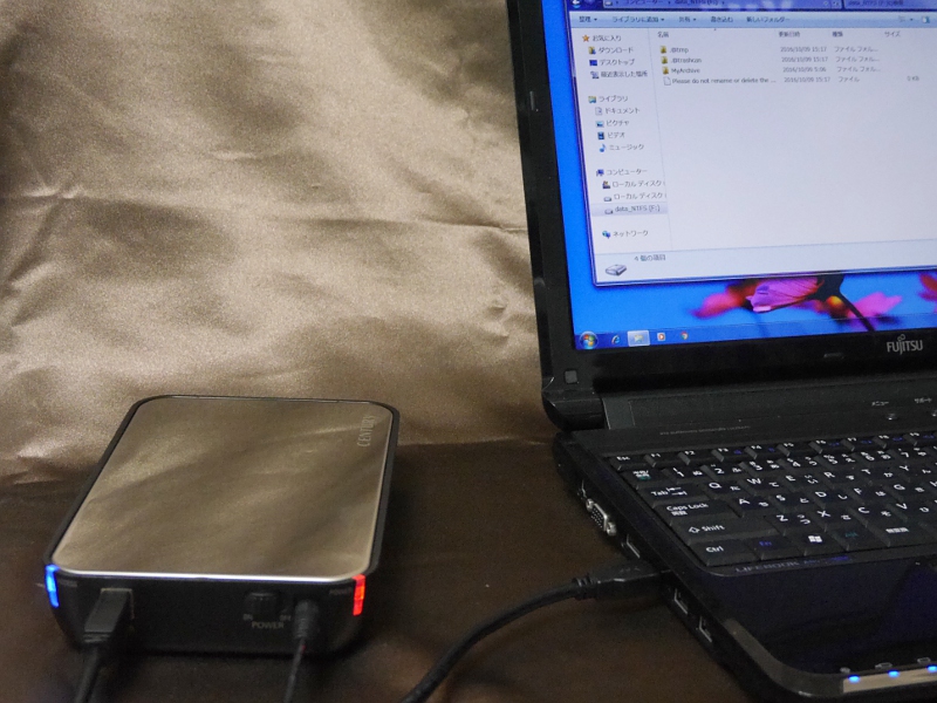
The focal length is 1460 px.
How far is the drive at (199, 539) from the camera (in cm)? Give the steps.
Endpoints: (44, 561), (380, 559)
Physical size ≈ 14.8 cm
Size in the image = √((380 - 44)² + (561 - 559)²) = 336 px
Distance = focal length · physical size / size in the image = 1460 · 14.8 / 336 = 64.3 cm
